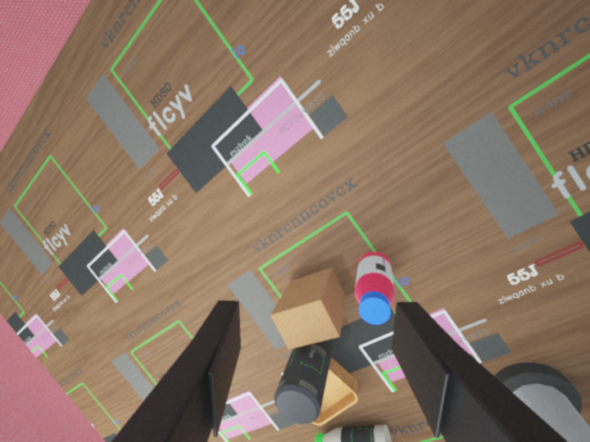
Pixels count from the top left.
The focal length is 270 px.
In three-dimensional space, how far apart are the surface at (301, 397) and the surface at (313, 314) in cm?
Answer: 9
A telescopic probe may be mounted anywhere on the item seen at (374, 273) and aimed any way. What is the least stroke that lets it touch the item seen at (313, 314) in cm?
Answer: 3
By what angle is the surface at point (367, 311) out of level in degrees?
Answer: 0
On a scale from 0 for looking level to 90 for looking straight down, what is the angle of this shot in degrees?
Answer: 68
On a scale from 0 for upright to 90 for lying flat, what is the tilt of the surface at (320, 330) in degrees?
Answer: 90
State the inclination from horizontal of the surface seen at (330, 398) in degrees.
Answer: 0
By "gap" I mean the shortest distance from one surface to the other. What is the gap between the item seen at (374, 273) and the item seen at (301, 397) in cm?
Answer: 9
